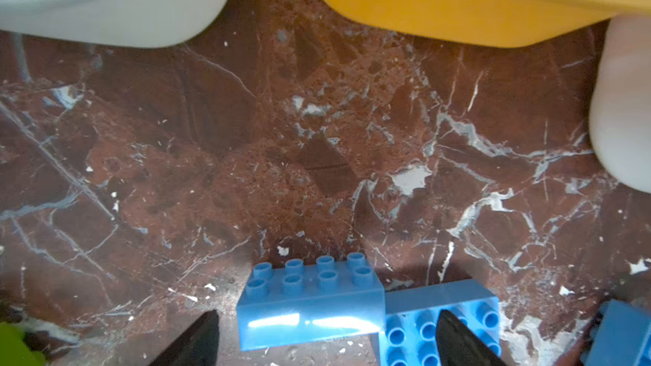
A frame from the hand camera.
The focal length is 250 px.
Operator: From the camera's view, is the claim 'the blue brick located at (406,348) is not right of the blue lego located at (301,303)' mistaken?
A: yes B: no
Robot: A
Operator: From which side of the photo should a sideways-moving cover start so that the blue lego located at (301,303) stays visible longer than the blue brick located at (406,348), right or left?
A: left B: right
Robot: B
Operator: Suppose the lens faces north horizontally: is the yellow tub located at (488,8) more to the west or east of the image centre?
A: east B: west
Robot: A
